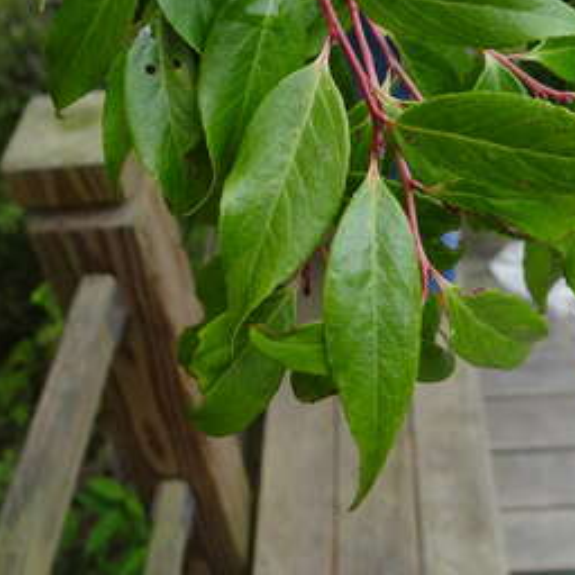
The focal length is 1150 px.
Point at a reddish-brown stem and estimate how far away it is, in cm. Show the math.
Pixel: (416, 223)
Opposite edges: (400, 156), (425, 297)
Size in pixels = √((425 − 400)² + (297 − 156)²) = 143 px
True size ≈ 3.3 cm
Distance from the camera = focal length × true size / size in pixels = 1150 × 3.3 / 143 = 26.5 cm
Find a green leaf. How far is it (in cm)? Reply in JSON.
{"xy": [537, 151], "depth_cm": 23.4}
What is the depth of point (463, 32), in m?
0.248
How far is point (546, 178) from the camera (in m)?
0.234
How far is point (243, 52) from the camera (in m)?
0.263
